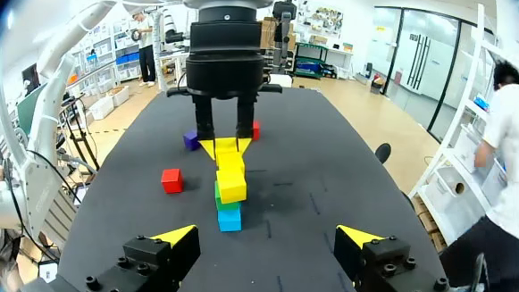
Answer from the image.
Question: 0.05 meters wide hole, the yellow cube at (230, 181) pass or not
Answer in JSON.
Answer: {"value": true}

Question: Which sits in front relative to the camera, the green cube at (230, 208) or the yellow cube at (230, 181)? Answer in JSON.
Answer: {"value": "yellow cube"}

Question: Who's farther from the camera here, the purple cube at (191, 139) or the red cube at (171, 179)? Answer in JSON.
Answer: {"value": "purple cube"}

